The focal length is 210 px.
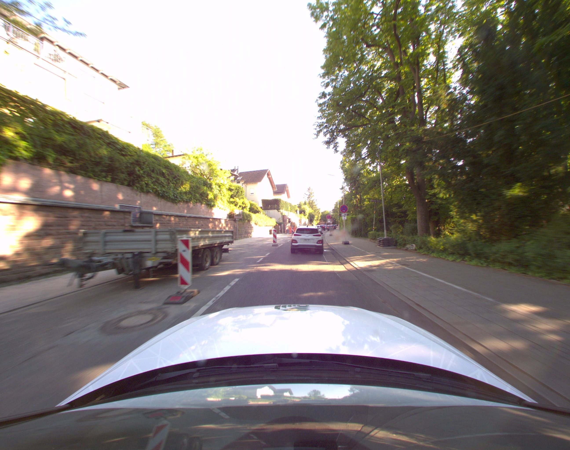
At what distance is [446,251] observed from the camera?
819 cm

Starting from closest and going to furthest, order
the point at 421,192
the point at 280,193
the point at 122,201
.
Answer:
the point at 122,201
the point at 421,192
the point at 280,193

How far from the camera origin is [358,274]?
21.4ft

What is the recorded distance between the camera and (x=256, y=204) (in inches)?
1821

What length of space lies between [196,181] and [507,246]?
18936 mm

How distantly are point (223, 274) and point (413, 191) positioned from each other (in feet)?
39.6

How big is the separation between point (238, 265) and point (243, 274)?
178 centimetres

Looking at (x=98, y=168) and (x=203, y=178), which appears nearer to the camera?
(x=98, y=168)

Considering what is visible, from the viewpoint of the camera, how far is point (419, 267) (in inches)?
265

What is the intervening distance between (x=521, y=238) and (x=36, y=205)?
14643 mm

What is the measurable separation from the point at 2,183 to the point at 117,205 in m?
3.96

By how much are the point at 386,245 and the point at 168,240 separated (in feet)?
36.2

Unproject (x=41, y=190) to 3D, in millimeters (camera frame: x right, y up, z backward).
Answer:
(-8344, 1106, -7199)

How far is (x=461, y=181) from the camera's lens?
7.19 meters

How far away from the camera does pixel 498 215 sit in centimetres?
651

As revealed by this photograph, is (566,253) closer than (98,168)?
Yes

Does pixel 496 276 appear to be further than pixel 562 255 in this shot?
Yes

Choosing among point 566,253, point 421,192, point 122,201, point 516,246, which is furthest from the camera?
point 421,192

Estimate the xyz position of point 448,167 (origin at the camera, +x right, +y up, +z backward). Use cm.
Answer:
(575, 200, -771)

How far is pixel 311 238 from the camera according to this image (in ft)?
36.6

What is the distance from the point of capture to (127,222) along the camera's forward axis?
32.6 ft

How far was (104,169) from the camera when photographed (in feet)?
31.2

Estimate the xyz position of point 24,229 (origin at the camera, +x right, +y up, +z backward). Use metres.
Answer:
(-7.73, -0.17, -6.24)
